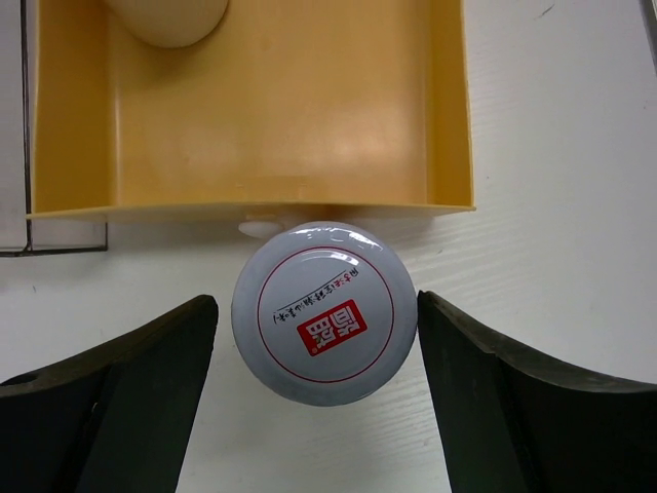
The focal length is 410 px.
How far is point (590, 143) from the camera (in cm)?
22.6
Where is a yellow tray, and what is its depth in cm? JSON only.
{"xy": [322, 108], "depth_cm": 22.3}
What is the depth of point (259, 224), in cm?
20.3
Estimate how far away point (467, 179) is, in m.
0.184
